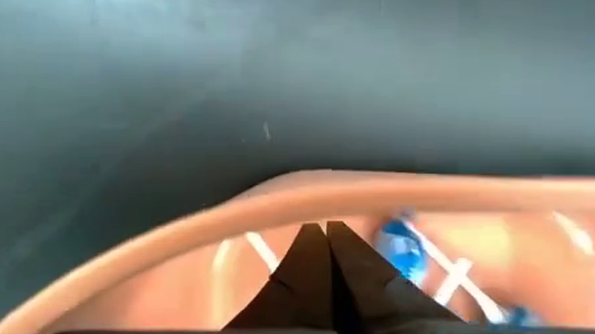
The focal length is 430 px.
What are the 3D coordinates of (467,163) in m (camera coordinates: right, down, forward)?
(0.068, -0.001, 0.176)

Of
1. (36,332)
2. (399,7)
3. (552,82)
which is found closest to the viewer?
(36,332)

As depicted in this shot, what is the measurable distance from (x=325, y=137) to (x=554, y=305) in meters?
0.12

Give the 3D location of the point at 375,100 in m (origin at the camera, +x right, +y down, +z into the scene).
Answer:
(0.029, -0.025, 0.162)

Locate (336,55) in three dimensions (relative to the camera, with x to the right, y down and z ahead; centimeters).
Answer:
(1.4, -4.0, 15.6)

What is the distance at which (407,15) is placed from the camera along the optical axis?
16.0 centimetres

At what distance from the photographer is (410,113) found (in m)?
0.17

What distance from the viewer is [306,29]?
15.1 cm

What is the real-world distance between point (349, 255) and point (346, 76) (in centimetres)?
8.9

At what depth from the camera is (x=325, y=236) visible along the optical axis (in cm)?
9.7

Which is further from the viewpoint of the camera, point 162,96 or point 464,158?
point 464,158

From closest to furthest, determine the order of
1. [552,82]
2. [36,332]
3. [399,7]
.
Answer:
[36,332], [399,7], [552,82]

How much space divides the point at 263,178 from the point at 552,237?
0.399ft

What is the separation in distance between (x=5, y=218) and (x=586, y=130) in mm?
227

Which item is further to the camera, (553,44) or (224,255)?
(553,44)

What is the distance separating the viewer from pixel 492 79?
0.17 meters

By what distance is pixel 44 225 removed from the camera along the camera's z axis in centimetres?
13.9

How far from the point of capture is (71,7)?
13.2 cm

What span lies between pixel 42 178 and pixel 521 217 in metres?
0.18

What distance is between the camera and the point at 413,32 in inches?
6.36

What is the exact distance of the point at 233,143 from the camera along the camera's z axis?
0.15 meters

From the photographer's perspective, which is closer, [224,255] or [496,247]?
[224,255]

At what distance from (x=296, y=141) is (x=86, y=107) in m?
0.07
